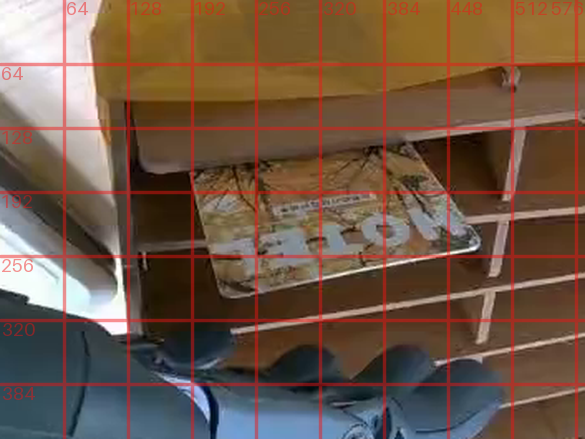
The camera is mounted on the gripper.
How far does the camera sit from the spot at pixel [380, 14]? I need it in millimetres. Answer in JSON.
{"result_mm": 181}

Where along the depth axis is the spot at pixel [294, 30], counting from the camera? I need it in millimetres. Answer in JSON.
{"result_mm": 175}

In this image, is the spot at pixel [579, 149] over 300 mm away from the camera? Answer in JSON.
{"result": false}

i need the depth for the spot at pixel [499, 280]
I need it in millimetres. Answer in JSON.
{"result_mm": 196}

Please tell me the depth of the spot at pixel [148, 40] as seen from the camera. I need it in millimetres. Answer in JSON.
{"result_mm": 168}

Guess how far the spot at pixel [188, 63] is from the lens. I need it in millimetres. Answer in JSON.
{"result_mm": 164}

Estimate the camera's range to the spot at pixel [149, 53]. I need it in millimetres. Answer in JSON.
{"result_mm": 165}

